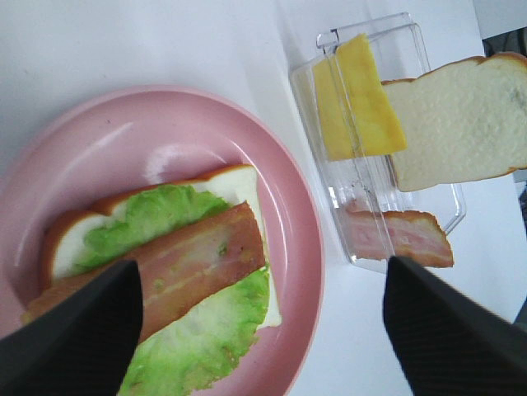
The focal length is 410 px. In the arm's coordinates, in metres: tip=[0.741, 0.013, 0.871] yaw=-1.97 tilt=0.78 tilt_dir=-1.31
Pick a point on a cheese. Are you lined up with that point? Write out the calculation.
Cheese: at (366, 129)
Going straight down, the gripper lands at: (125, 255)
Gap right in the image ≈ 0.157 m
Gap up in the image ≈ 0.081 m
Image right, in the arm's axes = (cos(yaw), sin(yaw)) = (cos(-1.97), sin(-1.97)) = (-0.389, -0.921)
Image up, in the arm's axes = (-sin(yaw), cos(yaw)) = (0.921, -0.389)
Move = gap right × image right + gap up × image up = 0.157 × (-0.389, -0.921) + 0.081 × (0.921, -0.389) = (0.014, -0.176) m
Target = tip + move = (0.741, 0.013) + (0.014, -0.176) = (0.755, -0.163) m
Length of the move = √(0.014² + (-0.176)²) = 0.177 m
Lined up (within 0.02 m)? 0.177 ≥ 0.02, so no
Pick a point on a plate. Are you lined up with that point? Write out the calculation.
Plate: at (132, 138)
Going straight down, the gripper lands at: (125, 255)
Gap right in the image ≈ 0.008 m
Gap up in the image ≈ 0.062 m
Image right, in the arm's axes = (cos(yaw), sin(yaw)) = (cos(-1.97), sin(-1.97)) = (-0.389, -0.921)
Image up, in the arm's axes = (-sin(yaw), cos(yaw)) = (0.921, -0.389)
Move = gap right × image right + gap up × image up = 0.008 × (-0.389, -0.921) + 0.062 × (0.921, -0.389) = (0.054, -0.031) m
Target = tip + move = (0.741, 0.013) + (0.054, -0.031) = (0.795, -0.018) m
Length of the move = √(0.054² + (-0.031)²) = 0.062 m
Lined up (within 0.02 m)? 0.062 ≥ 0.02, so no
